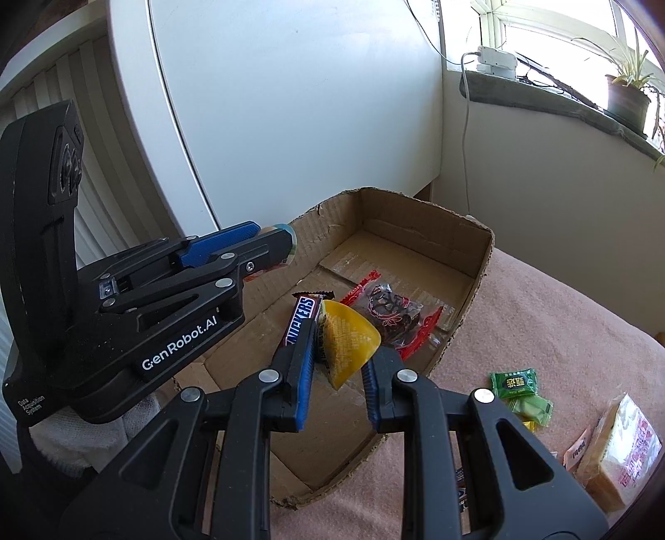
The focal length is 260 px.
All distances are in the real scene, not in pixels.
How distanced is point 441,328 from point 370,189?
164 millimetres

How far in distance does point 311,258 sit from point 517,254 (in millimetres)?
631

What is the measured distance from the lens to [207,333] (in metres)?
0.080

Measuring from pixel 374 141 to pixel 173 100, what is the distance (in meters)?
0.337

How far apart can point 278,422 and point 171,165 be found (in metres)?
0.239

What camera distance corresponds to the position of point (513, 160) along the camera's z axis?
47.4 cm

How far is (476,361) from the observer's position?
17.7 cm

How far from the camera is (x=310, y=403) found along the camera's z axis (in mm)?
171

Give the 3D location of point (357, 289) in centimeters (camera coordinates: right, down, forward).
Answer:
(2.1, 2.4, 22.8)

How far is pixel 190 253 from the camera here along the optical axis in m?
0.134

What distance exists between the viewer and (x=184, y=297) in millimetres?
80

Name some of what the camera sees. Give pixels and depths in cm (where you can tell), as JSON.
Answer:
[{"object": "open cardboard box", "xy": [415, 204], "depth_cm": 24.8}, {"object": "pink cloth", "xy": [561, 332]}, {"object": "wrapped cake packet", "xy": [619, 449]}, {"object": "yellow jelly cup", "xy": [347, 343], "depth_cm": 9.3}]

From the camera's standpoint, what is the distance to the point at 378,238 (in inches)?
11.78

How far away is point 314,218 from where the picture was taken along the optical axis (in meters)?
0.263

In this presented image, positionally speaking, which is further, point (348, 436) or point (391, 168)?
point (391, 168)

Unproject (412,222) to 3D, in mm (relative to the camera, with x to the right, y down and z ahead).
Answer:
(84, -44, 262)

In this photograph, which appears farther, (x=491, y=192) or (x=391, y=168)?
(x=491, y=192)

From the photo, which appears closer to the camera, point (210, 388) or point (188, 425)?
point (188, 425)
